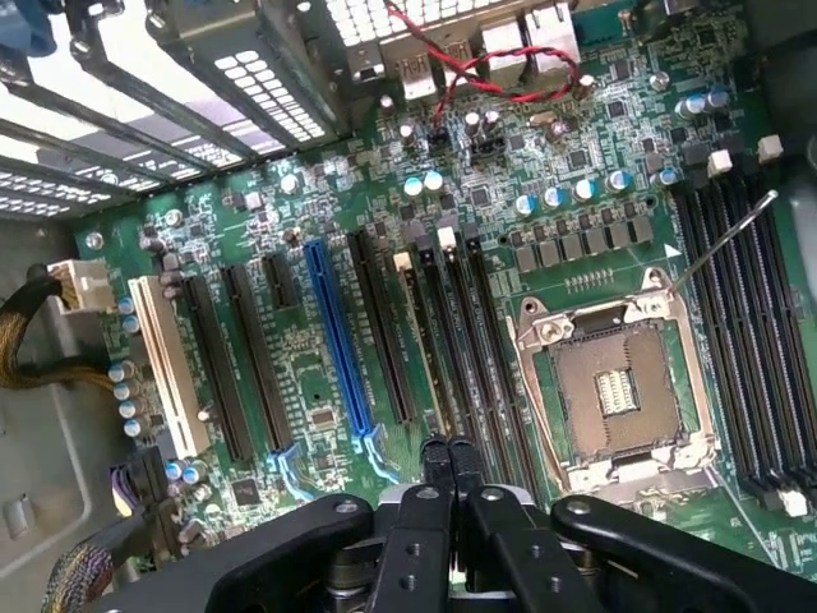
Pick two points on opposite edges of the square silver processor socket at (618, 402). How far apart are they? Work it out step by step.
Actual size ~ 8.4 cm
Edges: (596, 303), (638, 487)
Size in the image = sqrt((638 - 596)**2 + (487 - 303)**2) = 189 px
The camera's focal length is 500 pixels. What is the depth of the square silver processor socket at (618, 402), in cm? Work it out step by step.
Depth = focal length * actual size / size in the image = 500 * 8.4 / 189 = 22.2 cm
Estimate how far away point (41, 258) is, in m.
0.231
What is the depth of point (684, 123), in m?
0.219
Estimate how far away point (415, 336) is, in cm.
23.3
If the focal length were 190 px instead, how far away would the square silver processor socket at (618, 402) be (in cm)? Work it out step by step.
Depth = focal length * actual size / size in the image = 190 * 8.4 / 189 = 8.4 cm
